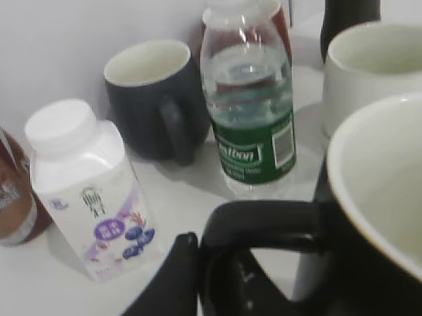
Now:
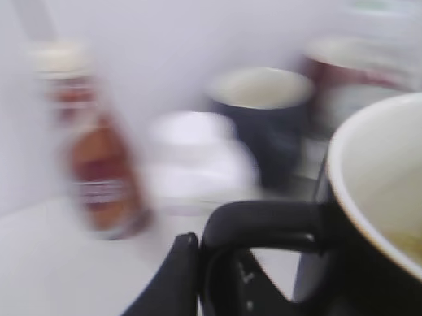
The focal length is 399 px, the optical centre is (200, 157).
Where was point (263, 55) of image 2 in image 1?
[150, 28]
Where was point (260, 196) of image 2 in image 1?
[167, 171]
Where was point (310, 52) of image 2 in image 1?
[198, 18]
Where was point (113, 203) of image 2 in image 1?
[8, 208]
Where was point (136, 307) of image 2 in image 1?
on the gripper
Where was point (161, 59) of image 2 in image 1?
[38, 48]
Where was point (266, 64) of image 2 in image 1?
[155, 37]
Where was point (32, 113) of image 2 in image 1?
out of view
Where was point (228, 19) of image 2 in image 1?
out of view
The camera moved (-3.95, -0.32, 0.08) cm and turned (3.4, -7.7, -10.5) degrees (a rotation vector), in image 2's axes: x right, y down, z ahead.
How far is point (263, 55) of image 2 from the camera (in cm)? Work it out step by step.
Same point in image 1: (150, 28)
Lens distortion: small
Without the rotation = (150, 28) rotated by (-3.4, 7.7, 10.5) degrees = (226, 52)
Shift in x = 226 − 263 = -37 px
Pixels from centre = 226 − 200 = 26 px
Depth = (focal length × move right − pixels from centre × move ahead) ÷ shift = (399 × (-3.95) − 26 × 0.08) ÷ (-37) = (-1576.05 − 2.08) ÷ (-37) = -1578.13 ÷ (-37) = 42.7 cm
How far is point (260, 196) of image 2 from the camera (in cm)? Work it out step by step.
Same point in image 1: (167, 171)
Lens distortion: small
Without the rotation = (167, 171) rotated by (-3.4, 7.7, 10.5) degrees = (216, 193)
Shift in x = 216 − 260 = -44 px
Pixels from centre = 216 − 200 = 16 px
Depth = (focal length × move right − pixels from centre × move ahead) ÷ shift = (399 × (-3.95) − 16 × 0.08) ÷ (-44) = (-1576.05 − 1.28) ÷ (-44) = -1577.33 ÷ (-44) = 35.8 cm
